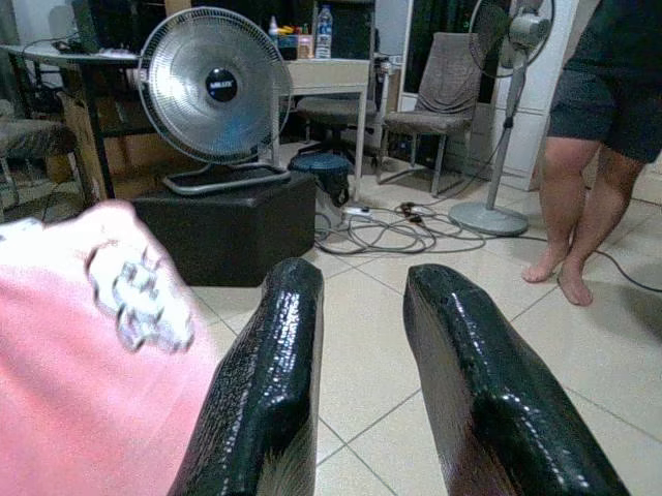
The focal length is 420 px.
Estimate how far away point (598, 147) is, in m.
1.16
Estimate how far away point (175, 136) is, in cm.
116.3
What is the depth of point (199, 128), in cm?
118.2
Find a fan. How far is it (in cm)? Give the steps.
Pixel: (215, 98)
Opposite edges: (146, 111), (290, 84)
Span in the image = √((290 - 146)² + (111 - 84)²) = 147 px
True span ≈ 42.1 cm
Distance = focal length × true span / span in the image = 420 × 42.1 / 147 = 120.3 cm
